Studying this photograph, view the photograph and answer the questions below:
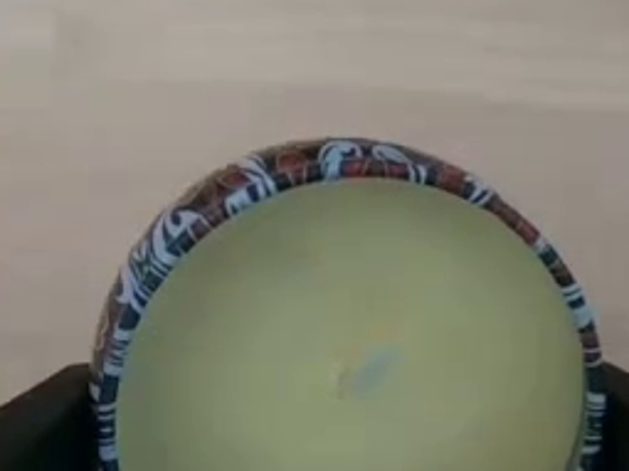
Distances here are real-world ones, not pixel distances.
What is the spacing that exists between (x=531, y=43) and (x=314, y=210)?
119 mm

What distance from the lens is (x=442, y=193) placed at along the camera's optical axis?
9.2cm

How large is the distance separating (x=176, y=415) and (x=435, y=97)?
0.123m

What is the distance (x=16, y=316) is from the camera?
0.665 ft

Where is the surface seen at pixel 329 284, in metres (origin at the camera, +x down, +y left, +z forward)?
(0.006, -0.001, 0.093)

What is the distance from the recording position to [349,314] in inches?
3.72

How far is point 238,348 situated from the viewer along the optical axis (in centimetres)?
9.3

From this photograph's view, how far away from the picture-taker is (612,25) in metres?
0.190

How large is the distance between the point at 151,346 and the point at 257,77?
120mm

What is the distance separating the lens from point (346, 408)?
96mm

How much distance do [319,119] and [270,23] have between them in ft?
0.088

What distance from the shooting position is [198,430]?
0.093m

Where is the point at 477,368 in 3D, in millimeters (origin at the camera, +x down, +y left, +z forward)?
(16, -19, 97)

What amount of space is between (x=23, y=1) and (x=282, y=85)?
2.85 inches

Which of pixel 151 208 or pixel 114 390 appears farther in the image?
pixel 151 208

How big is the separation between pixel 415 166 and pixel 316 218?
12 mm

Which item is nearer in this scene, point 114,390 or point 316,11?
point 114,390

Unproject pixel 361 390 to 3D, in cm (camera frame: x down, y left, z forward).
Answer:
(1.9, -0.5, 9.6)

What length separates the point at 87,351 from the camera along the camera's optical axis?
0.201m

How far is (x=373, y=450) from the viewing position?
9.7cm
